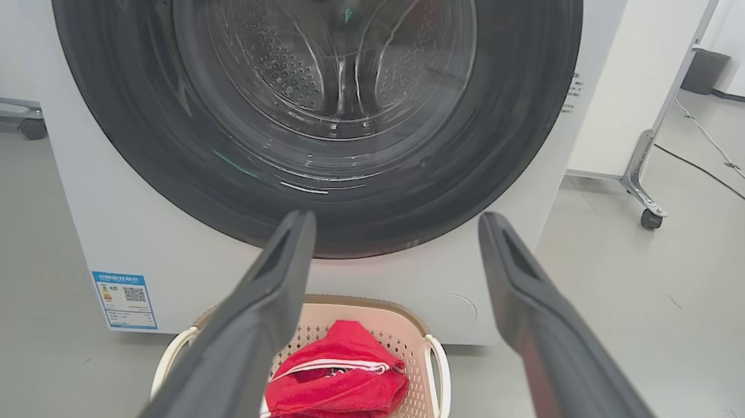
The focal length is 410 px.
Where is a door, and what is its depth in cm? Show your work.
Position in the image: (107, 70)
Endpoints: (67, 59), (575, 59)
Size in pixels = 575 - 67 = 508 px
Real size ~ 47.2 cm
Depth = focal length * real size / size in pixels = 410 * 47.2 / 508 = 38.1 cm
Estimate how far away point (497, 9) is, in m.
0.379
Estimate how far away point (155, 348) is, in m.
0.538
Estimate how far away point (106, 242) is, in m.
0.489
